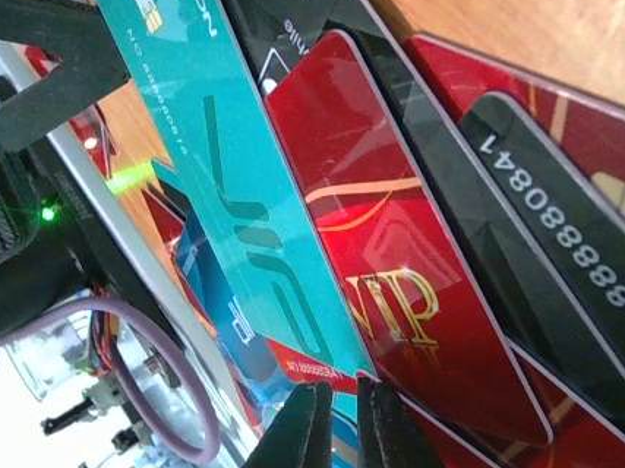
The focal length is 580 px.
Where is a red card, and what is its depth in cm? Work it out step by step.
Pixel: (431, 337)
Opposite edges: (295, 68), (479, 428)
Span in pixels = sqrt((479 - 295)^2 + (428 - 68)^2) = 404 px
Physical span ≈ 5.3 cm
Distance = focal length * physical span / span in pixels = 580 * 5.3 / 404 = 7.6 cm
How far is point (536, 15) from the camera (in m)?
0.045
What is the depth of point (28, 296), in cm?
28.7
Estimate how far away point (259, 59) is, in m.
0.080
